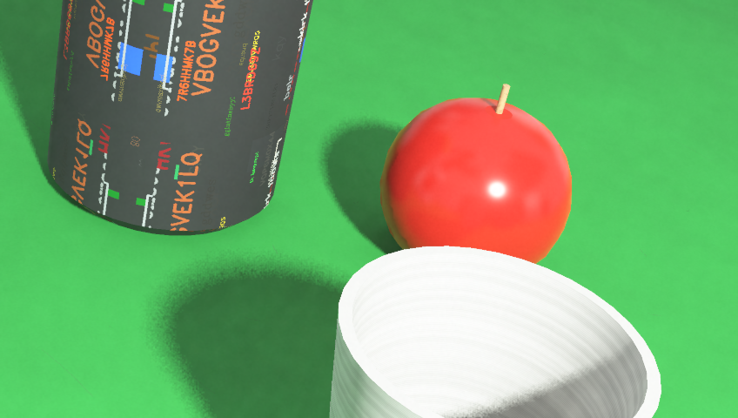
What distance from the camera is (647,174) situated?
550 mm

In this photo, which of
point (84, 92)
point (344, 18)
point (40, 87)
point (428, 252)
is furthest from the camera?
point (344, 18)

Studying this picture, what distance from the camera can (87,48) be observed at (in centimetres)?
39.6

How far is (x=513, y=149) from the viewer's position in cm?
40.9

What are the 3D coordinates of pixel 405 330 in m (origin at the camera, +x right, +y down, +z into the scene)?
(0.009, 0.029, 0.301)

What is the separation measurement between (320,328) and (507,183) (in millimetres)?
77

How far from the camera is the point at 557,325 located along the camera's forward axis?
0.299m

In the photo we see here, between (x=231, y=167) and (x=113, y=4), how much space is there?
6.7 centimetres

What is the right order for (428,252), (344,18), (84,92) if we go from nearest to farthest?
(428,252) → (84,92) → (344,18)

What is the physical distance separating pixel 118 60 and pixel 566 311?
0.172 m

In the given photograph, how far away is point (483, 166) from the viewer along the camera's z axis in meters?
0.404

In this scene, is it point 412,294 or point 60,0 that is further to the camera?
point 60,0

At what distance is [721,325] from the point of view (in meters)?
0.454

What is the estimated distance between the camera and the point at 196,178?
0.411 metres

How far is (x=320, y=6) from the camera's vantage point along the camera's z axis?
0.636 metres

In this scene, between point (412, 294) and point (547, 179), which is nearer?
point (412, 294)

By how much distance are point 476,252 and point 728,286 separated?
0.213 meters

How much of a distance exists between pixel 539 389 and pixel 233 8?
15.4 centimetres

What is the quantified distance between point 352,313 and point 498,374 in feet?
0.178

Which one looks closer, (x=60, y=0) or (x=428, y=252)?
(x=428, y=252)

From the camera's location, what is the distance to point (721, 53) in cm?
70.6

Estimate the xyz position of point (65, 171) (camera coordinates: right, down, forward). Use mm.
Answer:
(-103, -13, 422)

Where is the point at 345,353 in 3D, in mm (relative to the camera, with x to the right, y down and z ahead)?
(-5, 30, 258)
